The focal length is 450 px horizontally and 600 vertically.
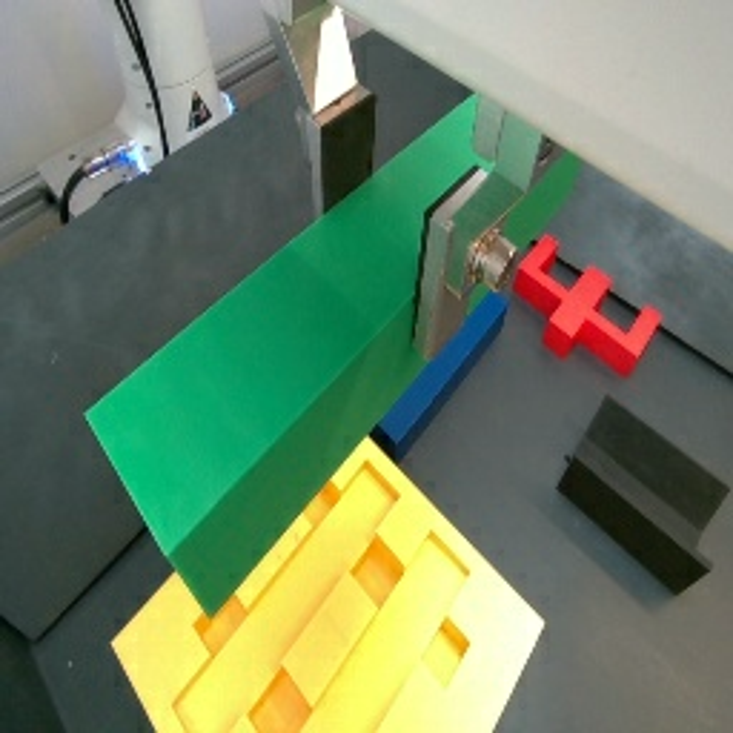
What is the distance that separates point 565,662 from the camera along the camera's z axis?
373 mm

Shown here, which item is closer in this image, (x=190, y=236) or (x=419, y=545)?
(x=419, y=545)

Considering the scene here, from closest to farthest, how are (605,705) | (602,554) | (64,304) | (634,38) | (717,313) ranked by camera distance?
(634,38), (605,705), (64,304), (602,554), (717,313)

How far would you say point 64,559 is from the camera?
382 mm

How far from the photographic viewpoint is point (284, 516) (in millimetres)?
134

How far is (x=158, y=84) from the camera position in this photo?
1.722 feet

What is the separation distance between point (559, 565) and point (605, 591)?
0.04m

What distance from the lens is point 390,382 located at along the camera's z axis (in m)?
0.15

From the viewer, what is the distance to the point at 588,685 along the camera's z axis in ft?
1.20

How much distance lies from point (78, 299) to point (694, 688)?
22.58 inches

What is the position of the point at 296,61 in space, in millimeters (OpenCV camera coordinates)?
(-18, -68, 131)

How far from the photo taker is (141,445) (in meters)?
0.11

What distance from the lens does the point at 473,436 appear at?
476mm

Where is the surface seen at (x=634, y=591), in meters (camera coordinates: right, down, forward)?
(0.250, 0.150, 0.401)

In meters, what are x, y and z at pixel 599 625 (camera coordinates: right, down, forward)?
(0.211, 0.168, 0.387)

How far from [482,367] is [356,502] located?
213mm

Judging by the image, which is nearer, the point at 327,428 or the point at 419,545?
the point at 327,428

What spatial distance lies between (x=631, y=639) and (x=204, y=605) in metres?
0.40

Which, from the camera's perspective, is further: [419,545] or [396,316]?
[419,545]

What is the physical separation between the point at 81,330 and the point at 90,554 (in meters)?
0.15

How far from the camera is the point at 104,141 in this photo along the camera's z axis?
0.71m

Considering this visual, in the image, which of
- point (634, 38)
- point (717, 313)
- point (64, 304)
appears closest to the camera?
point (634, 38)

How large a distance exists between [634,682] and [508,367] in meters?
0.26
